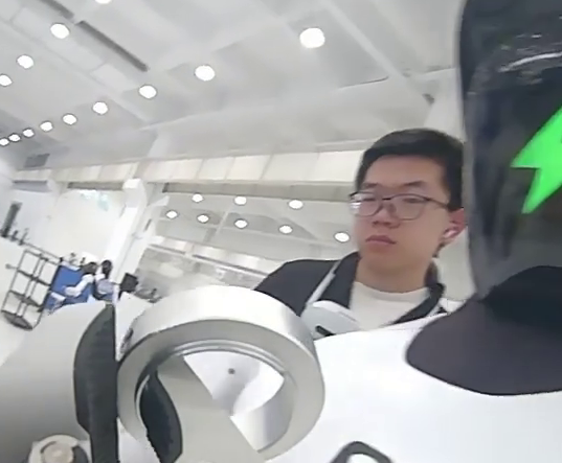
measured distance the surface at [287, 347] to the surface at [428, 373]:
0.22 m
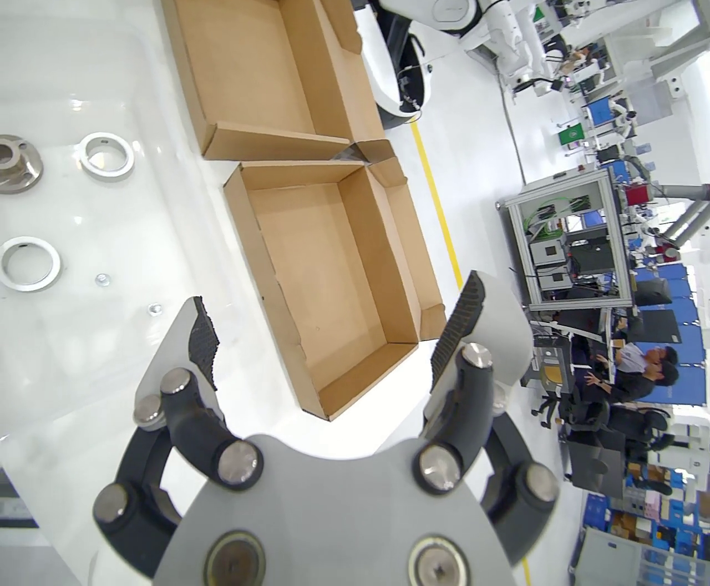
measured distance the surface at [596, 43] to the surface at [518, 31]:
6.25 m
